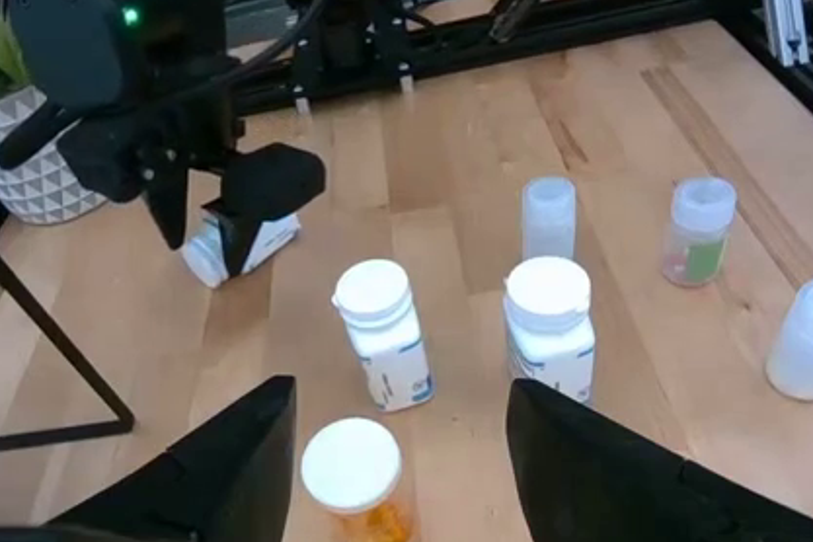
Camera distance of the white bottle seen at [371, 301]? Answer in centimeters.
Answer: 32.7 centimeters.
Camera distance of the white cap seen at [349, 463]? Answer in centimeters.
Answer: 28.6 centimeters.
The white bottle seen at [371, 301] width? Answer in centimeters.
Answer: 3.6 centimeters.
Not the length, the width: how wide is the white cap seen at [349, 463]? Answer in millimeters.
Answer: 46 millimeters.
